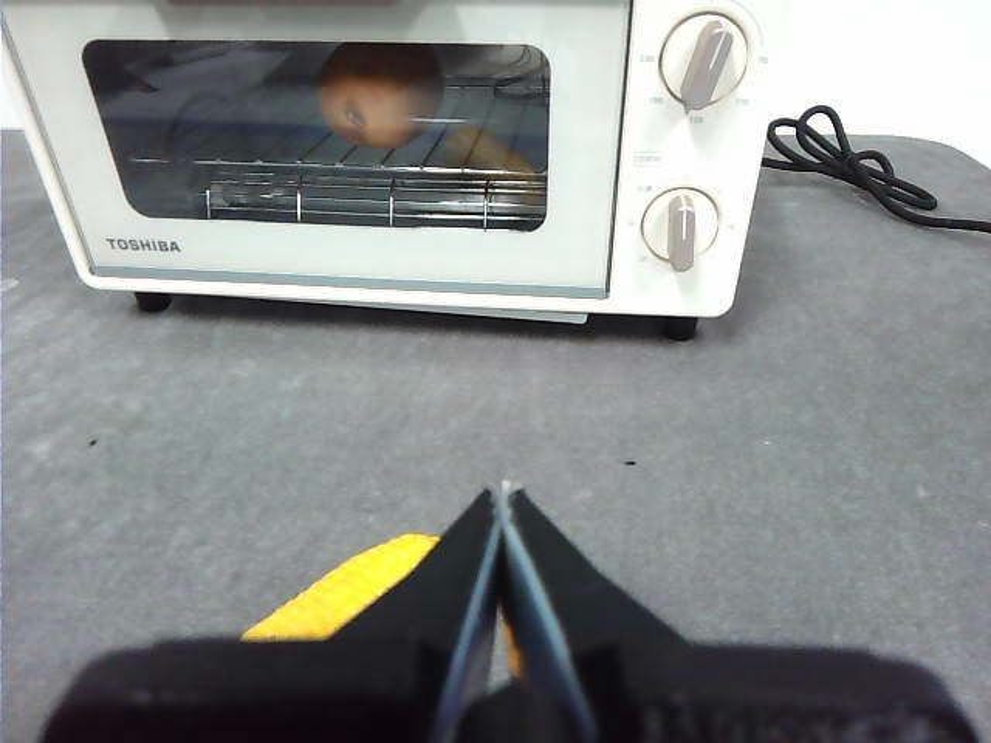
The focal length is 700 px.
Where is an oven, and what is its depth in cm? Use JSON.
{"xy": [387, 257], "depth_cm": 37.1}
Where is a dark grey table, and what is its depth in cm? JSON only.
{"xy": [805, 449], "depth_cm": 32.3}
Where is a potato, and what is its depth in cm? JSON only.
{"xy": [375, 92], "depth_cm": 32.6}
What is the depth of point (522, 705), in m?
0.10
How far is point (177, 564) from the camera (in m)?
0.27
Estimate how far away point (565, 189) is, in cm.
34.0
